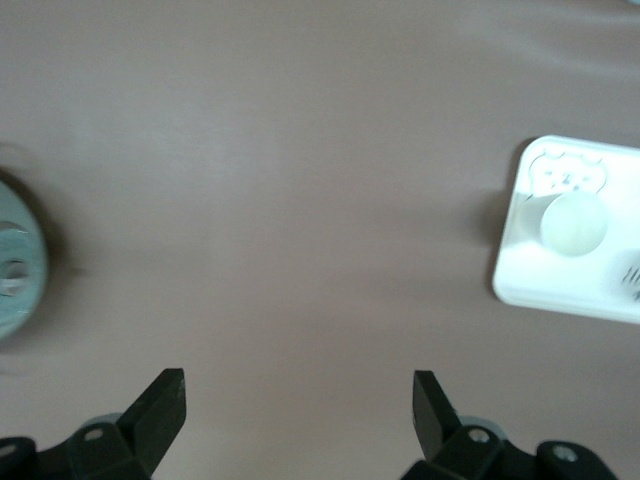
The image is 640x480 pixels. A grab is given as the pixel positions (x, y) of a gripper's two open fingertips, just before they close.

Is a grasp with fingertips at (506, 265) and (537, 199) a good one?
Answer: No

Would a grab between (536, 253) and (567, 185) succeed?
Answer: Yes

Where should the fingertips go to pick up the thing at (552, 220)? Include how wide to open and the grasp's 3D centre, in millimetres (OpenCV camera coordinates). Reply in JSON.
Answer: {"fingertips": [[550, 259], [569, 185]], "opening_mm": 90, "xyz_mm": [281, -26, 457]}

